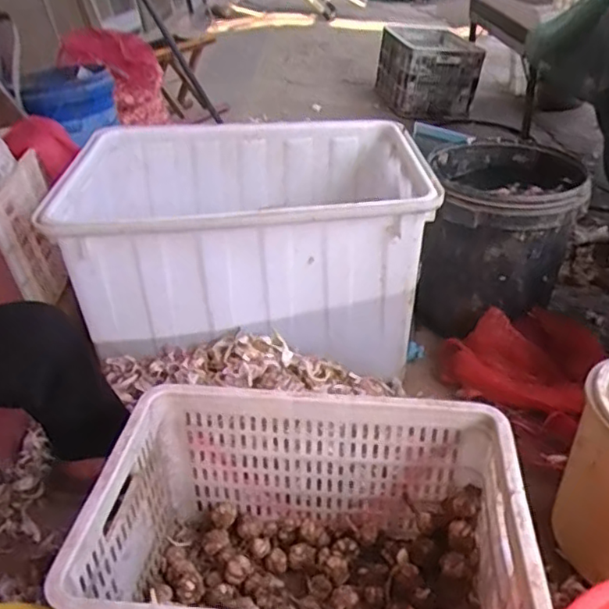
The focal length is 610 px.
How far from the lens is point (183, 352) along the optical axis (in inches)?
47.68

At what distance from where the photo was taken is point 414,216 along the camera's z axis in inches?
44.36

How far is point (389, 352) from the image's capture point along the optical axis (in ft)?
4.25

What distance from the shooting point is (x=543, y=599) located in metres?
0.63

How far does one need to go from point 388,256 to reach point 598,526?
56.7 centimetres

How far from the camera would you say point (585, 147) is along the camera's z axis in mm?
2657

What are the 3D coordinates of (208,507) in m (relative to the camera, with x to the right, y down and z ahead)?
(-0.161, 0.340, 1.028)

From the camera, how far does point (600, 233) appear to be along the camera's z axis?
1.88 m

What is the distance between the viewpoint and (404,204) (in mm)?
1110

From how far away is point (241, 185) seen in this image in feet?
5.23

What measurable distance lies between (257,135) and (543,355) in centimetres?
85.2

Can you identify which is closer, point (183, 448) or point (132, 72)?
point (183, 448)

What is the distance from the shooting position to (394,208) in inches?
43.56

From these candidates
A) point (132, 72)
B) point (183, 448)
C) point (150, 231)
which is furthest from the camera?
point (132, 72)

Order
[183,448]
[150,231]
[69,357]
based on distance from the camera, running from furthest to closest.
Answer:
[150,231]
[183,448]
[69,357]

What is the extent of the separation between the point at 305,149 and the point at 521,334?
69.8 cm

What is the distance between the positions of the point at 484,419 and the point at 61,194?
2.930ft

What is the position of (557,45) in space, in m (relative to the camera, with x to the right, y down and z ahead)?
(0.807, -0.827, 1.962)

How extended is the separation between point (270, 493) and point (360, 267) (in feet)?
1.47

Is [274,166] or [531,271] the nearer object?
[531,271]

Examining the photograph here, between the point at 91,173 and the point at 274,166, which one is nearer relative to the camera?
the point at 91,173

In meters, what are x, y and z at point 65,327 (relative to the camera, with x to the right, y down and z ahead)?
(-0.315, 0.030, 0.809)

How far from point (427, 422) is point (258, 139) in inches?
36.14
